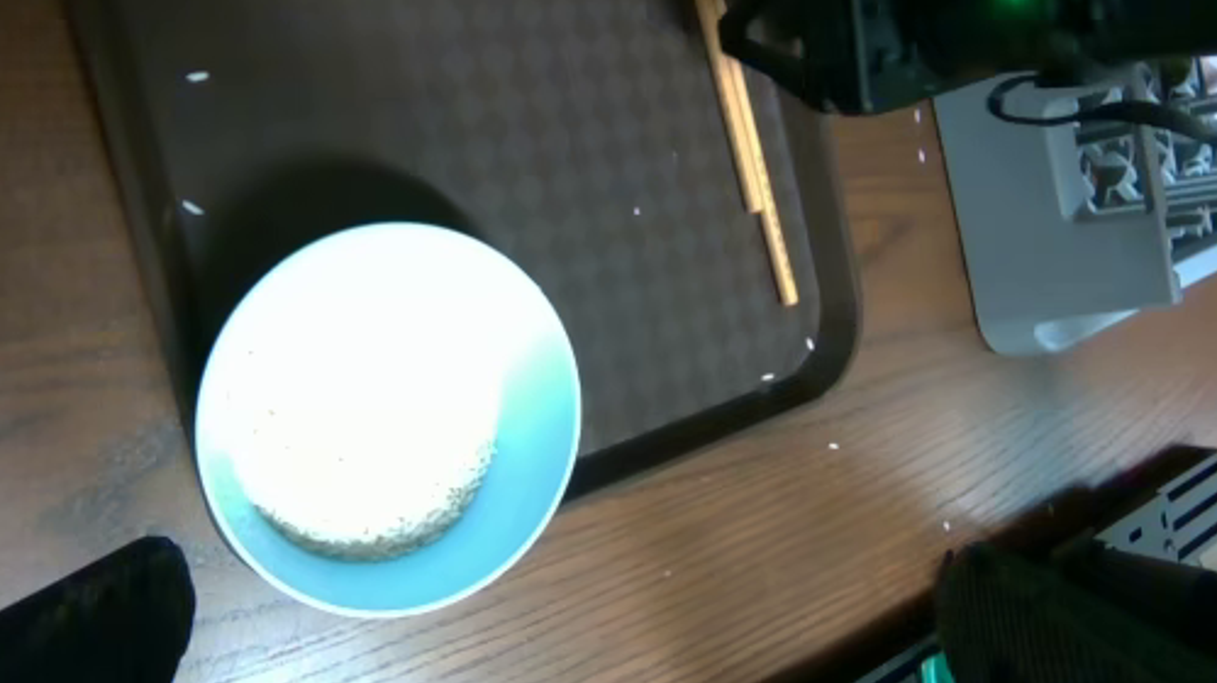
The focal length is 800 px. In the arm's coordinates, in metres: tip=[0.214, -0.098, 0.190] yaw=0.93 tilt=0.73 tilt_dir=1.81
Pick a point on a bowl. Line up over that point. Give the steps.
Bowl: pixel (396, 313)
Where the gripper would land: (285, 449)
Offset right in the image ≈ 0.035 m
Offset up in the image ≈ 0.046 m
Image right, in the arm's axes = (cos(yaw), sin(yaw)) = (cos(0.93), sin(0.93)) = (0.598, 0.802)
Image up, in the arm's axes = (-sin(yaw), cos(yaw)) = (-0.802, 0.598)
Move = offset right * image right + offset up * image up = 0.035 * (0.598, 0.802) + 0.046 * (-0.802, 0.598) = (-0.016, 0.056) m
Target = tip + move = (0.214, -0.098) + (-0.016, 0.056) = (0.198, -0.042) m
Distance to move = sqrt((-0.016)^2 + 0.056^2) = 0.058 m
Lined up already (within 0.02 m)? 0.058 >= 0.02, so no
